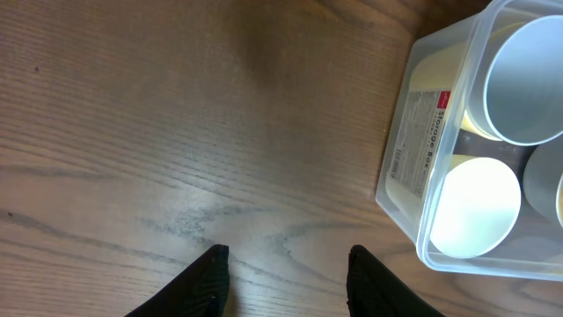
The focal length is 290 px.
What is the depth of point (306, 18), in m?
0.24
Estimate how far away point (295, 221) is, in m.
0.29
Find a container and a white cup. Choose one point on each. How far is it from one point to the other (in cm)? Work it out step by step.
Container: at (427, 132), depth: about 20.5 cm
White cup: at (478, 210), depth: about 20.8 cm
Gap in the image plane: about 6.9 cm
Depth gap = 20.8 - 20.5 = 0.3 cm
Distance = sqrt(gap in the image plane^2 + depth gap^2) = sqrt(6.9^2 + 0.3^2) = 6.9 cm
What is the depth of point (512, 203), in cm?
20.8
